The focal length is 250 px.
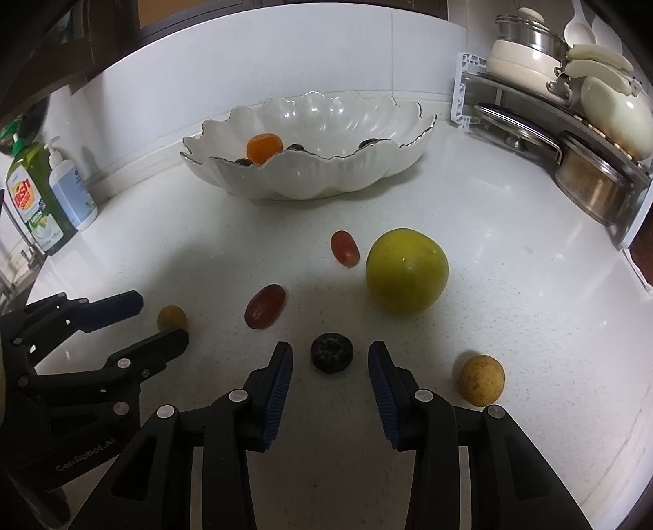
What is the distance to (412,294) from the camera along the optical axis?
0.406ft

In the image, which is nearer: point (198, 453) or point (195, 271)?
point (198, 453)

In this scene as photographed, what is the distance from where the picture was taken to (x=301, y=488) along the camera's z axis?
0.091m

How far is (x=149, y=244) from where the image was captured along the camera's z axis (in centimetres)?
21.6

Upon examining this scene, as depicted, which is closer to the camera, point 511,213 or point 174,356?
point 174,356

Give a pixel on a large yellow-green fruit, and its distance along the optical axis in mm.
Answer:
[406,271], 122 mm

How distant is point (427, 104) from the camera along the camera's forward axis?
1.291 feet

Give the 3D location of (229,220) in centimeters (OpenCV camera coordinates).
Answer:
(-9.6, -5.7, 22.4)

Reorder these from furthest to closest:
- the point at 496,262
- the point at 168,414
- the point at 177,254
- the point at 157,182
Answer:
the point at 157,182 → the point at 177,254 → the point at 496,262 → the point at 168,414

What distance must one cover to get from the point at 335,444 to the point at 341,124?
1.243 ft

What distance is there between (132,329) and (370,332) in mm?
182

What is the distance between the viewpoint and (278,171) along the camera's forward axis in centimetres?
16.3

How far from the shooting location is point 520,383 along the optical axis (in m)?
0.111

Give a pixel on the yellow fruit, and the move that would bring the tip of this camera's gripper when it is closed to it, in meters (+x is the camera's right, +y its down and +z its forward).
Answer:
[172, 317], offset (-0.104, -0.013, 0.010)

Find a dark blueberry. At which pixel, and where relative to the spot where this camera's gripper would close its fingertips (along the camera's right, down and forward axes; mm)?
(332, 353), offset (0, 0, -5)

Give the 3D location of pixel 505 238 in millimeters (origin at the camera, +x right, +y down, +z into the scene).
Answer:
(160, -38, 188)

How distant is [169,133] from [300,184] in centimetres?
34.3

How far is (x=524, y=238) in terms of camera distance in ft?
0.615

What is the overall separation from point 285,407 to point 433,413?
0.265ft

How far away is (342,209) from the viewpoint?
22.0 cm
